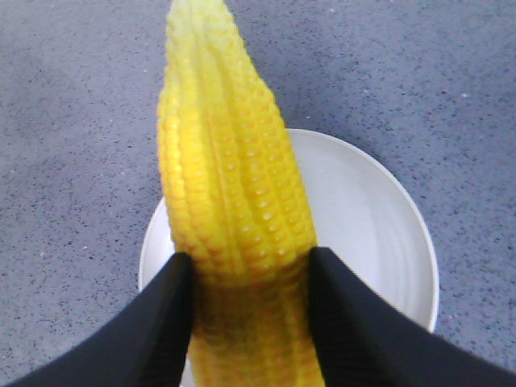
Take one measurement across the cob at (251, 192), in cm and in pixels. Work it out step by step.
Physical span ~ 4.1 cm
Edges: (167, 206), (303, 184)
Span in pixels = sqrt((303 - 167)**2 + (206 - 184)**2) = 138 px
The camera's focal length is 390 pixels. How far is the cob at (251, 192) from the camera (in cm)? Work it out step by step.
Distance = focal length * physical span / span in pixels = 390 * 4.1 / 138 = 11.6 cm
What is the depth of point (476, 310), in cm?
24.7
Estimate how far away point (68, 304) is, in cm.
32.2
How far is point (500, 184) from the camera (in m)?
0.266
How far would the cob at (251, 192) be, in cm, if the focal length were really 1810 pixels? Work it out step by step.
Distance = focal length * physical span / span in pixels = 1810 * 4.1 / 138 = 53.8 cm
